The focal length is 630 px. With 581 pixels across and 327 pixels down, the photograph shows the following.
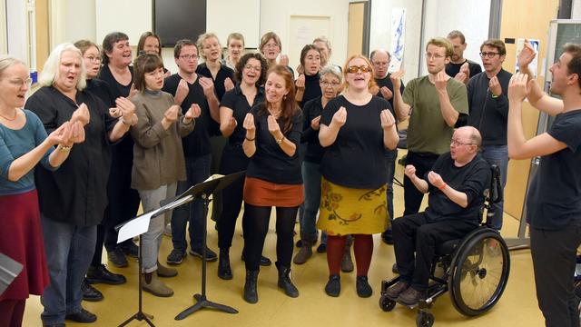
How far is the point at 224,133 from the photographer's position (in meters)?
3.82

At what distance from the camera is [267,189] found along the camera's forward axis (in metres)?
3.69

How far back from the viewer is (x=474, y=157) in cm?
362

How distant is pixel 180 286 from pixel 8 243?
1.46 metres

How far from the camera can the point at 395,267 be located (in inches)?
169

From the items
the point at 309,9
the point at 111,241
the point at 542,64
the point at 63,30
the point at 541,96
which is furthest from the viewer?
the point at 309,9

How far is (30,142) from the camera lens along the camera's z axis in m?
2.76

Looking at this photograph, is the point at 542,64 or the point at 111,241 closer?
the point at 111,241

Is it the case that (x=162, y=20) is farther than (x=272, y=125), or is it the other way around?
(x=162, y=20)

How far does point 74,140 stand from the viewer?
2793 mm

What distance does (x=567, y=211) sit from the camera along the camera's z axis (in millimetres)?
2639

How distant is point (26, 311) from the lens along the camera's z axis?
3.55 metres

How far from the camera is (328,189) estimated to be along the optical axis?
12.7 ft

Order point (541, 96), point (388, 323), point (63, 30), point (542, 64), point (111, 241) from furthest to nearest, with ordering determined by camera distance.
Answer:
point (63, 30) > point (542, 64) > point (111, 241) > point (388, 323) > point (541, 96)

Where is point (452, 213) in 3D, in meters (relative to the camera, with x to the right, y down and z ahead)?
(0.92, 0.28, 3.56)

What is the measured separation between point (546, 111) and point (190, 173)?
223cm

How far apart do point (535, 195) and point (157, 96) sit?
7.02ft

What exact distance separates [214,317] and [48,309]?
0.89 m

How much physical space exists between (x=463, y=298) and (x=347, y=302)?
683 millimetres

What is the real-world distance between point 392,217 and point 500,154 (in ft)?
3.07

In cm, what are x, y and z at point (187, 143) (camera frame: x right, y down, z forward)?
(-67, -13, 405)

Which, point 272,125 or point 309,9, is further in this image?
point 309,9

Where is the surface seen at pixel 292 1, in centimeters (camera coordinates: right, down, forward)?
(4, -260, 1005)
